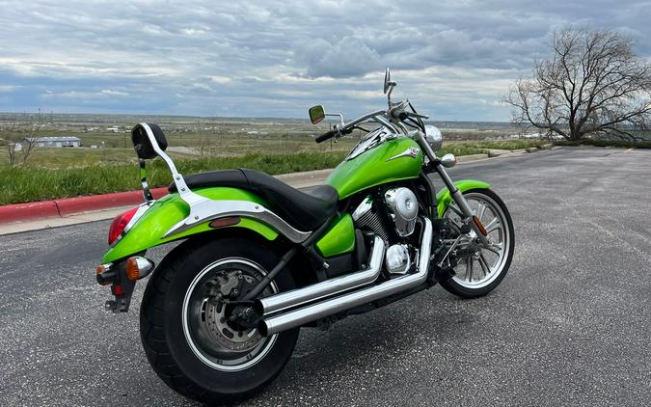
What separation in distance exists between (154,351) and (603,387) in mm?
2363

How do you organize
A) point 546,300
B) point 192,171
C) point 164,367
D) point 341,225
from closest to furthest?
point 164,367, point 341,225, point 546,300, point 192,171

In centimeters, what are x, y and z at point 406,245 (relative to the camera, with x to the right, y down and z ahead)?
(52, 27, 337)

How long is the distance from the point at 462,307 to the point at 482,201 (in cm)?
89

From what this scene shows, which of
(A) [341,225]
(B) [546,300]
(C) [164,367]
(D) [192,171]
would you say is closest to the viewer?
(C) [164,367]

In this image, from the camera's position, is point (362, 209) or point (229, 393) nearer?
point (229, 393)

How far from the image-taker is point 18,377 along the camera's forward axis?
2975mm

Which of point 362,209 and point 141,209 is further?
point 362,209

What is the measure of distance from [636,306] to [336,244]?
2.65m

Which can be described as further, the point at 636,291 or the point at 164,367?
the point at 636,291

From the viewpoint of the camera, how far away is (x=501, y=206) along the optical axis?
430 cm

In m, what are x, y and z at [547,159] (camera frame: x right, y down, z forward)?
(8.52, -1.69, 20.02)

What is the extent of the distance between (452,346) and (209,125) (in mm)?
12071

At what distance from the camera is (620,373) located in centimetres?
298

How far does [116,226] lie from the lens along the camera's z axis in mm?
2561

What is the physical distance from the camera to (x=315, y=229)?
2902 millimetres

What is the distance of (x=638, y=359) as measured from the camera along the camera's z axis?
3164mm

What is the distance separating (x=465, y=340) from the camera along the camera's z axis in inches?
135

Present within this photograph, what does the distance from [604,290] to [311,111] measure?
299 cm

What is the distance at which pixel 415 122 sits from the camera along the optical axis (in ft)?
12.1

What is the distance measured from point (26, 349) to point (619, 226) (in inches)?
273

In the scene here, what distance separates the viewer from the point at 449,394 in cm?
276

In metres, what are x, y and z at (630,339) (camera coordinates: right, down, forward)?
(2.02, 0.90, 3.46)
